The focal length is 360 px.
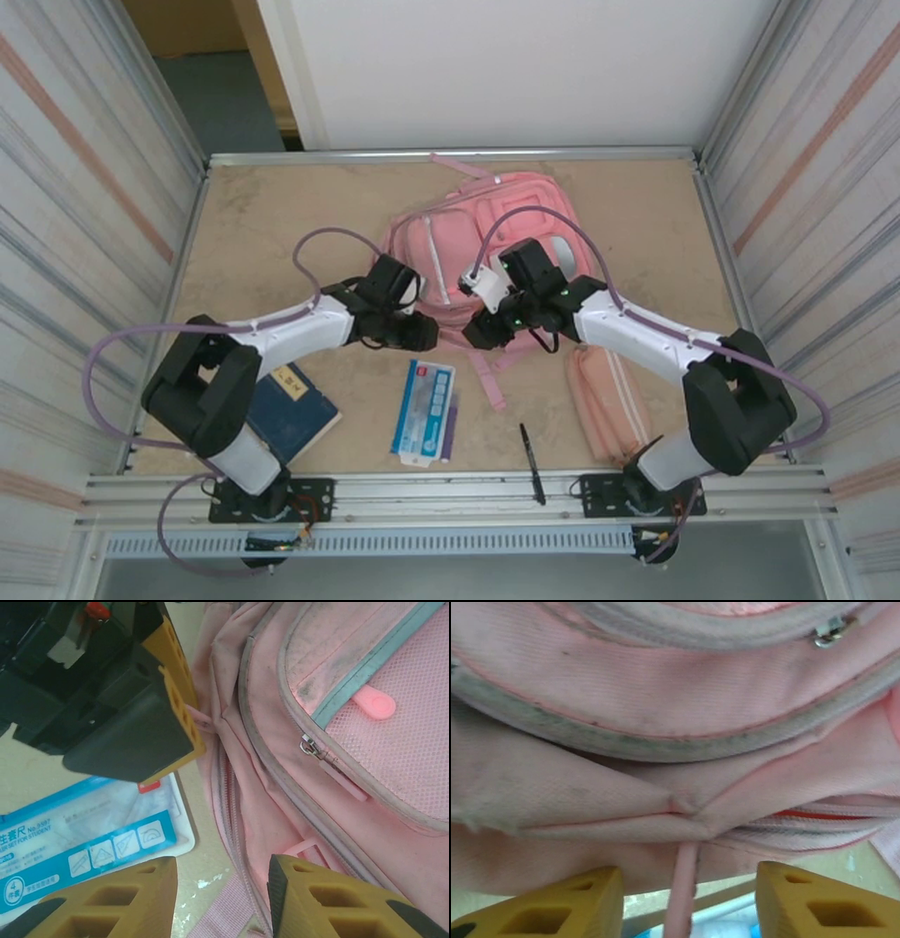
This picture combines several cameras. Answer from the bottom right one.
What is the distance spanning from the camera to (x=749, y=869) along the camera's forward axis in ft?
0.334

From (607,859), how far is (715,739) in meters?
0.039

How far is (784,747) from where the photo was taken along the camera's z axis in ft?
0.307

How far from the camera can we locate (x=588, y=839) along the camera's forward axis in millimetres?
74

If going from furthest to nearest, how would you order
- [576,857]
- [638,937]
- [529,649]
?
[638,937] > [576,857] > [529,649]

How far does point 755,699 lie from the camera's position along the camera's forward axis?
0.278ft

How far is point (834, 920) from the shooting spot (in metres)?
0.075

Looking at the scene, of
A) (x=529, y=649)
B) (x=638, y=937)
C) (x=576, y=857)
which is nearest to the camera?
(x=529, y=649)

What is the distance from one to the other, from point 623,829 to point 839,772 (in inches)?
2.44

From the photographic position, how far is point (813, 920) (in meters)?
0.064

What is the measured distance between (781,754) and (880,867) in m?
0.113

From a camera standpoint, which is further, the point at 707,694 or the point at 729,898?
the point at 729,898

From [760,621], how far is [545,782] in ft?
0.166

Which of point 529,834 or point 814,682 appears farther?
point 814,682

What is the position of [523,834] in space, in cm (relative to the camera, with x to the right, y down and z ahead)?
(-2.9, 1.2, 6.8)

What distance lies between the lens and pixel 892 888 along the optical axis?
0.172 metres

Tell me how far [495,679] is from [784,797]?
0.069 meters

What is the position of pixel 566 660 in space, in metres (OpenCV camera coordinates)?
(-0.020, -0.020, 0.065)

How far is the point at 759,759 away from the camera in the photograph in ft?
0.299

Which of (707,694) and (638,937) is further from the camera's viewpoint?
(638,937)

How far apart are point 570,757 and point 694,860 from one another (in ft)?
0.126

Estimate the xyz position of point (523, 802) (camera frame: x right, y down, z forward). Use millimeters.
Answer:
(-27, 6, 65)

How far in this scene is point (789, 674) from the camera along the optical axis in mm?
88
